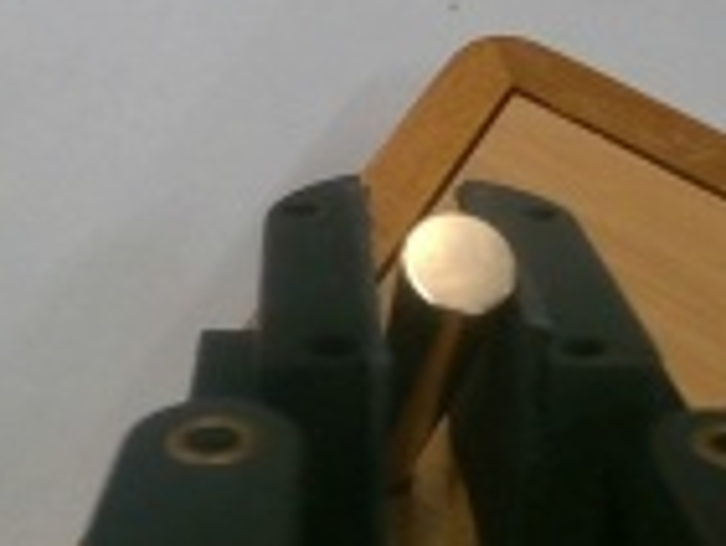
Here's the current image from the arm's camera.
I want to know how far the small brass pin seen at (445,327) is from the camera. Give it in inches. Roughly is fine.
4
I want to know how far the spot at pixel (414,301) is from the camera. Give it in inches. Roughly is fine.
4
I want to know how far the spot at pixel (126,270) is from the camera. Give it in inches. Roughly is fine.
6
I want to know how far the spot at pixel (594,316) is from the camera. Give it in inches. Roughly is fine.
3
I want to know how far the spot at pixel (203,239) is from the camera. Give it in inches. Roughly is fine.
6
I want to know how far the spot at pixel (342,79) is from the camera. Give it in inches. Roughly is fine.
6
